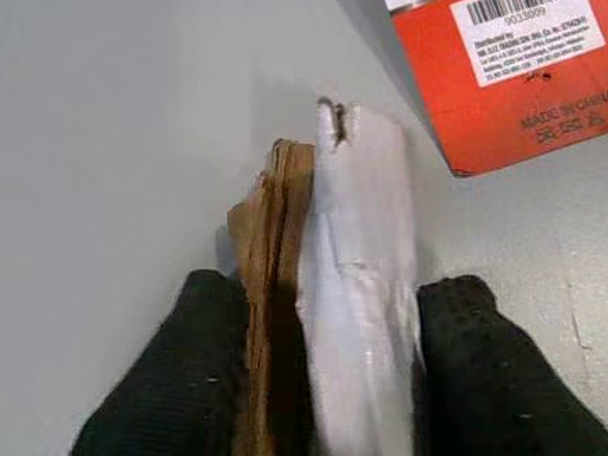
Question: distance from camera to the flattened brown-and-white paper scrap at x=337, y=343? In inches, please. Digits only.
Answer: 3.2

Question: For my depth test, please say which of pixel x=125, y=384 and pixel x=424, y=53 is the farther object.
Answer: pixel x=424, y=53

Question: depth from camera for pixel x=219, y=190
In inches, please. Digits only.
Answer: 4.4

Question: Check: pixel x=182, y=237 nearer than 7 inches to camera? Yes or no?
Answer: yes

